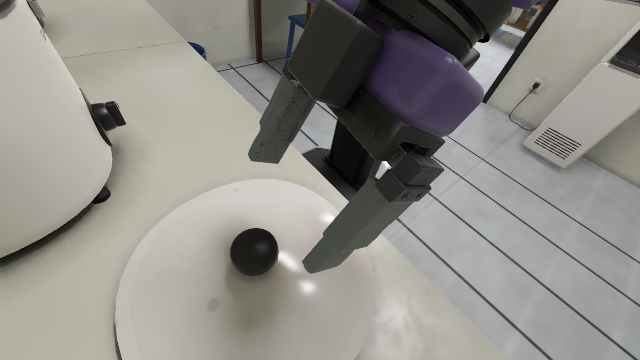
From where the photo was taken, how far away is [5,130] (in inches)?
7.60

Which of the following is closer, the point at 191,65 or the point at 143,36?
the point at 191,65

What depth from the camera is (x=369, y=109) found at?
0.391ft

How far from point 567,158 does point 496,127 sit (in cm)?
49.8

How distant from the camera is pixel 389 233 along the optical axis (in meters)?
1.275

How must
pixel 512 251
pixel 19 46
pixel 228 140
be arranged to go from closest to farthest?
pixel 19 46, pixel 228 140, pixel 512 251

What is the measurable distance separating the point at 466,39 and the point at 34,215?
0.356m

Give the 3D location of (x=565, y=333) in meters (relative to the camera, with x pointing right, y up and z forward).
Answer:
(1.020, -0.638, 1.073)

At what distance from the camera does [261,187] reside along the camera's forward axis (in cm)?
32.7

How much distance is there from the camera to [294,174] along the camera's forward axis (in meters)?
0.369

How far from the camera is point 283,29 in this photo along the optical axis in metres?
2.265

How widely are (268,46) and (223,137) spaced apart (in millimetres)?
2204

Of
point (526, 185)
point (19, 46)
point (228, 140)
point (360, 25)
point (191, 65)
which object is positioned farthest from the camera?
point (526, 185)

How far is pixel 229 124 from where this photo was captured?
0.421 meters

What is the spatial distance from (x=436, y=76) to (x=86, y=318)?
1.057 ft

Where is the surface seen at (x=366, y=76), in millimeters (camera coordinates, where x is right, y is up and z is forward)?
(22, 48, 120)

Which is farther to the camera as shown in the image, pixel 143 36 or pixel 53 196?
pixel 143 36

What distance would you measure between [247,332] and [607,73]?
221.8 centimetres

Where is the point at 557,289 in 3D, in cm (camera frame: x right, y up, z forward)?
(110.5, -50.9, 120.1)

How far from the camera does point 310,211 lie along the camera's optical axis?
0.307 m

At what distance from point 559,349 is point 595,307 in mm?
339

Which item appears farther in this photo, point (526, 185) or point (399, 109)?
point (526, 185)

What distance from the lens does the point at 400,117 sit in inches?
4.32
